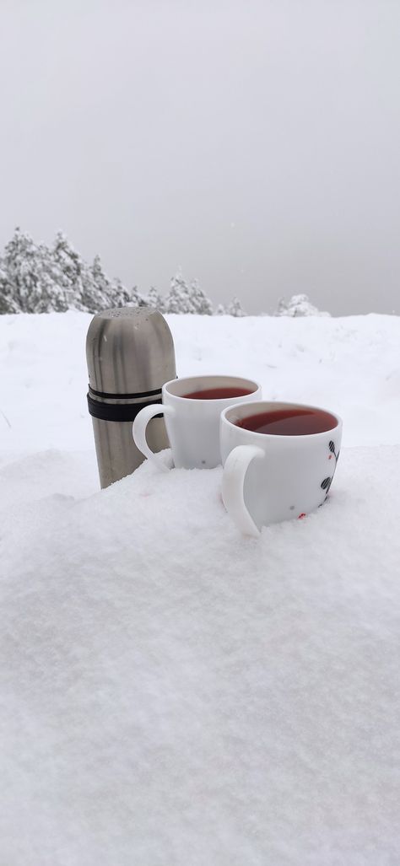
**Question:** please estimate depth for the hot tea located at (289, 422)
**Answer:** 57.1cm

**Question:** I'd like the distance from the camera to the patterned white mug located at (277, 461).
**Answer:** 49.9cm

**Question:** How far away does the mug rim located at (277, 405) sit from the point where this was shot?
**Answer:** 57.8cm

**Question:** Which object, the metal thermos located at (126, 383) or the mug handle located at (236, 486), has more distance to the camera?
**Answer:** the metal thermos

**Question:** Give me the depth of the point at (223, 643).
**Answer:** 47.6cm

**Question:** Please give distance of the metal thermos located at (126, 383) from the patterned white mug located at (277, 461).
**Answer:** 27.1cm

